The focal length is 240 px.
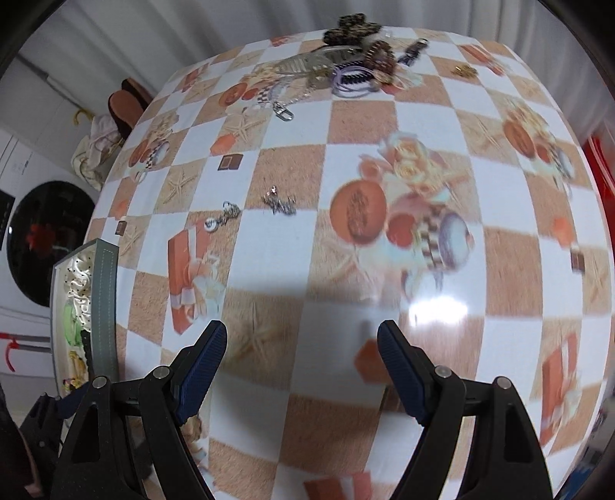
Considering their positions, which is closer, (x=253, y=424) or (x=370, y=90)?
(x=253, y=424)

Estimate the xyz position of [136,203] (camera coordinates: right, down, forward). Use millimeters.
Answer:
(-214, -77, 246)

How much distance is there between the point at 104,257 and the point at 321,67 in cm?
32.9

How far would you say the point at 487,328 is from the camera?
0.120 metres

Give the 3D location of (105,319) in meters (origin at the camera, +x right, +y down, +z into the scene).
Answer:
(-0.223, 0.065, 0.196)

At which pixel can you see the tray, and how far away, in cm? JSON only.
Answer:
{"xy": [104, 296], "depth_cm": 20.1}

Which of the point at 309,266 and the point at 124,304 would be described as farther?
the point at 124,304

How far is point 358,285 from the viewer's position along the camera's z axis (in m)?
0.153

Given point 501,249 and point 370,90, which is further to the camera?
point 370,90

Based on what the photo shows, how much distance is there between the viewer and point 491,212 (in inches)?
5.35

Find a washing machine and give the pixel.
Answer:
(46,242)

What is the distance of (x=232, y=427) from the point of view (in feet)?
0.489

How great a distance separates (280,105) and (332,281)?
0.660 ft

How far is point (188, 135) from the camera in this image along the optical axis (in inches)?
9.93

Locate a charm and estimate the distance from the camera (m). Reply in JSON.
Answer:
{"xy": [227, 215], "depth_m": 0.196}

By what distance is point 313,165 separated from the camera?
186 mm

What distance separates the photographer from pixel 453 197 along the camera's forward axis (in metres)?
0.147

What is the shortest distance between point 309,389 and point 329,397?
0.014 metres

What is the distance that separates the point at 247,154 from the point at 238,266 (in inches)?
4.41

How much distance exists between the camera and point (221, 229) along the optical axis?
19.4 cm
